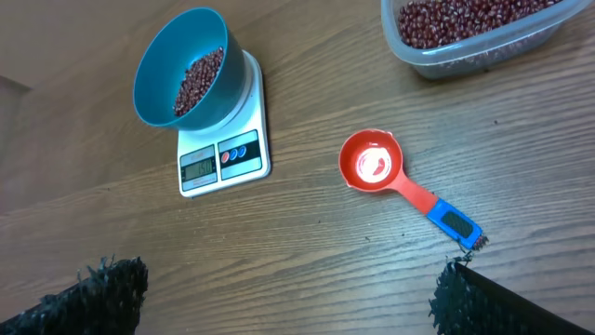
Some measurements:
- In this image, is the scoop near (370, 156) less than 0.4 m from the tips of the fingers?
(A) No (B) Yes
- (B)
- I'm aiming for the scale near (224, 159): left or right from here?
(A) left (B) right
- (A)
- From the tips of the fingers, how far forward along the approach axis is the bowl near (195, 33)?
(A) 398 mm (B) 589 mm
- (A)
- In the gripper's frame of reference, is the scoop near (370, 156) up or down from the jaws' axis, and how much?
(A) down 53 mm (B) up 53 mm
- (A)
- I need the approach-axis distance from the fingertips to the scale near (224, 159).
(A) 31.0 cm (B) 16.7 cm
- (A)
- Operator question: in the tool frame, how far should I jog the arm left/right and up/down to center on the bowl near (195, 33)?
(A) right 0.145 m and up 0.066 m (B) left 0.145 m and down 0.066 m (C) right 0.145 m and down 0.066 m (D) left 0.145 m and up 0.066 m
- (D)
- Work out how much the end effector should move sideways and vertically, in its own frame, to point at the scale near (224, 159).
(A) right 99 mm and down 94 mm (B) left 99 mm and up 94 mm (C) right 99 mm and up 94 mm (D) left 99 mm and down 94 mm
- (D)
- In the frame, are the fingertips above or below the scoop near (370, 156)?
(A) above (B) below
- (B)
